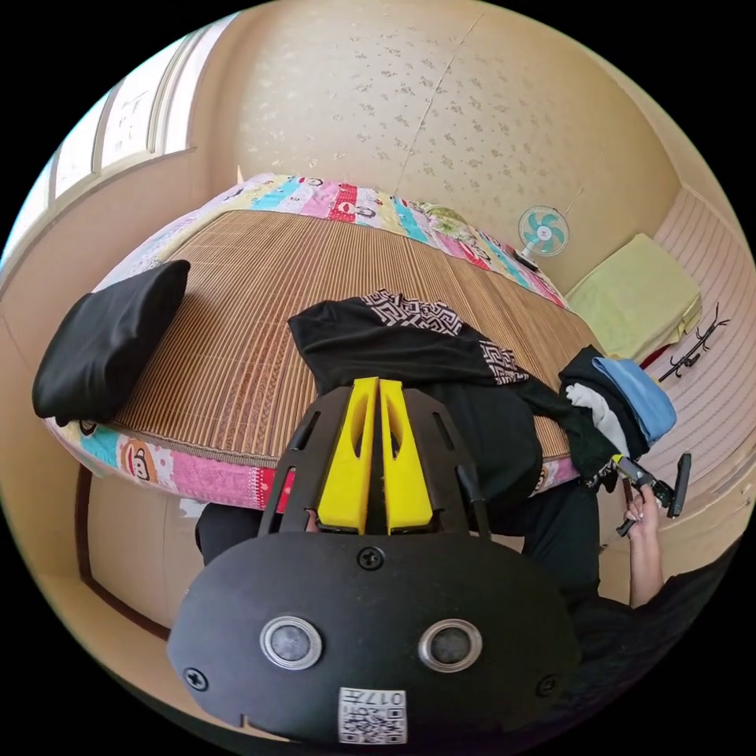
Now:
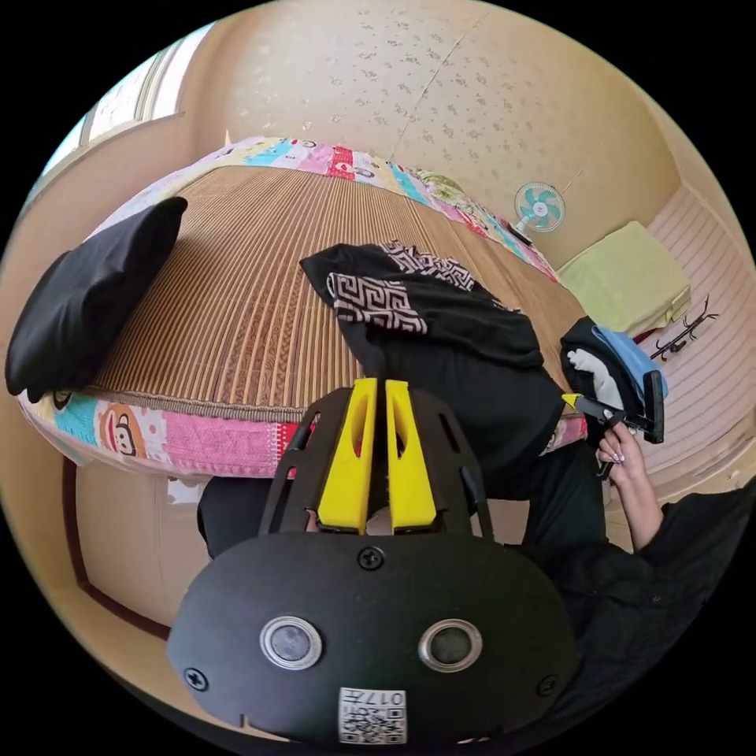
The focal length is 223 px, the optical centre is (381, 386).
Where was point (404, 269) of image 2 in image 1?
[386, 321]
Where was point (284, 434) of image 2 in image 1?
[262, 477]
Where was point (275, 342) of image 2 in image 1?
[260, 399]
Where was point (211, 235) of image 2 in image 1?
[215, 290]
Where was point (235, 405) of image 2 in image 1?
[225, 451]
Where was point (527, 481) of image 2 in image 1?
[521, 518]
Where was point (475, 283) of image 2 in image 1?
[463, 325]
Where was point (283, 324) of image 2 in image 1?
[268, 382]
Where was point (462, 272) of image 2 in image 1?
[450, 316]
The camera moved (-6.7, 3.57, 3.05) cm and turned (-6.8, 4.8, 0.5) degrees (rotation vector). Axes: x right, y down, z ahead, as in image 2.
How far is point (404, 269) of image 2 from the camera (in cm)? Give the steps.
Same point in image 1: (386, 321)
Lens distortion: too large to triangulate
Depth: about 35.8 cm
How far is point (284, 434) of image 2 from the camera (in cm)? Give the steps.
Same point in image 1: (262, 477)
Lens distortion: too large to triangulate
Depth: about 19.7 cm
